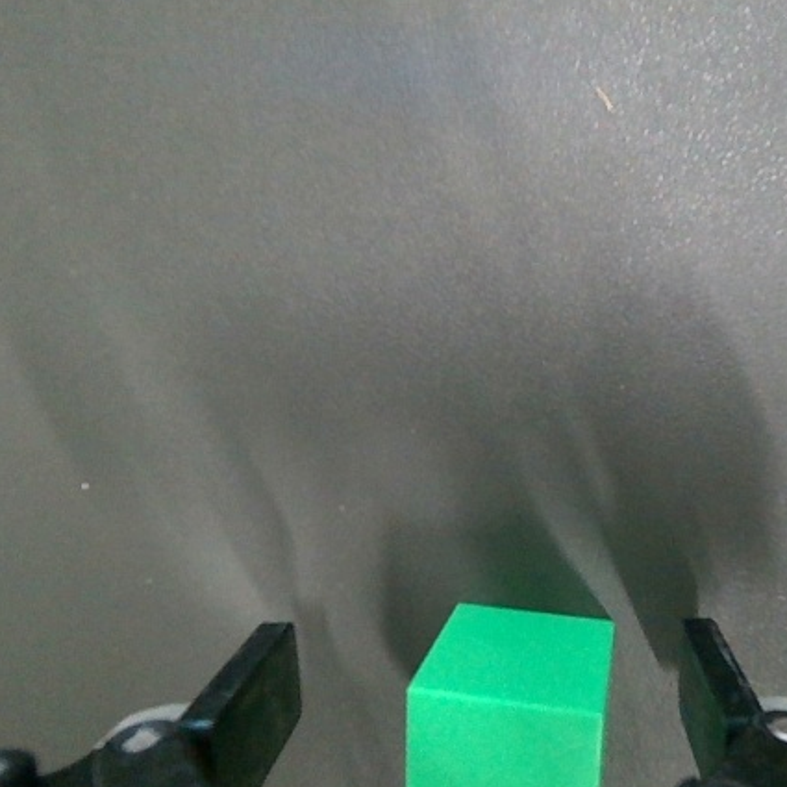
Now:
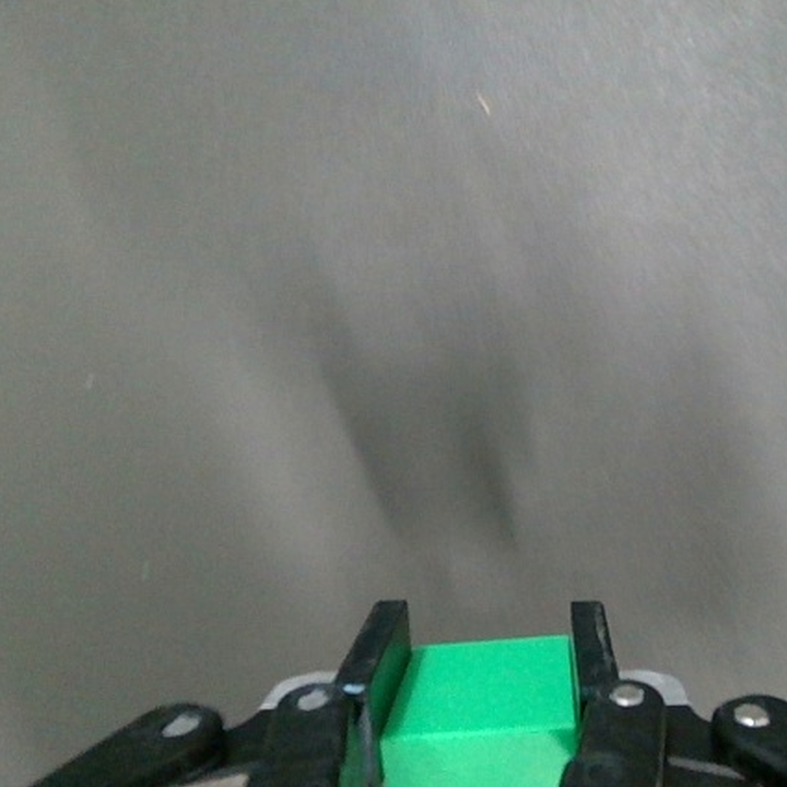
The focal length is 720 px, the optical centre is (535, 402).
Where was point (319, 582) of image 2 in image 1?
[382, 734]
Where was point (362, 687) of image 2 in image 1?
on the gripper
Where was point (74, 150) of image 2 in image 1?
[52, 178]
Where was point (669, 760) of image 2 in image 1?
on the gripper
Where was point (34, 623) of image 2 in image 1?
hidden
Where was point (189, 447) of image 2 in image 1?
[209, 560]
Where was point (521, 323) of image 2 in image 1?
[656, 388]
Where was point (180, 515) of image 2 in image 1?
[199, 648]
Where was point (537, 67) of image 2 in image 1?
[677, 35]
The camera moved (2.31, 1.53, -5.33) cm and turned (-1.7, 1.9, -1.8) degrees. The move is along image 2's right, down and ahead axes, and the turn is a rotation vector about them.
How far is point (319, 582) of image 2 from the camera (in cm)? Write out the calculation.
Same point in image 1: (382, 734)
Lens distortion: small
Without the rotation = (382, 734) rotated by (1.7, -1.9, 1.8) degrees = (349, 706)
Disparity in y = 706 − 582 = 124 px
Pixels from centre = 706 − 402 = 304 px
Depth = (focal length × move down − pixels from centre × move ahead) ÷ disparity = (720 × 1.53 − 304 × (-5.33)) ÷ 124 = (1101.6 − (-1620.32)) ÷ 124 = 2721.92 ÷ 124 = 22.0 cm
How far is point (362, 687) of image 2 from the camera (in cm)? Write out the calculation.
Same point in image 1: it moves with the camera, so can't triangulate
Depth ≈ 12.4 cm
